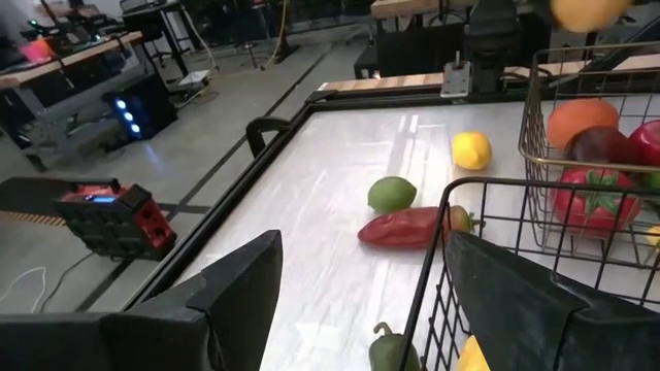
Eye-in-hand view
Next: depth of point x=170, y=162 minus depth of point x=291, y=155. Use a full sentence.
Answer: How much farther point x=170, y=162 is than point x=291, y=155 from the camera: 199.3 centimeters.
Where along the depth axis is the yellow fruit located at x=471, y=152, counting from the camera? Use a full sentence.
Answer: In this image, the depth of the yellow fruit located at x=471, y=152 is roughly 45.3 centimeters.
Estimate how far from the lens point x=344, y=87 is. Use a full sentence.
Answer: The z-distance from the camera to point x=344, y=87 is 81.6 centimeters.
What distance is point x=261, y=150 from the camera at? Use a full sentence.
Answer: Measured from the camera, point x=261, y=150 is 68.0 centimeters away.
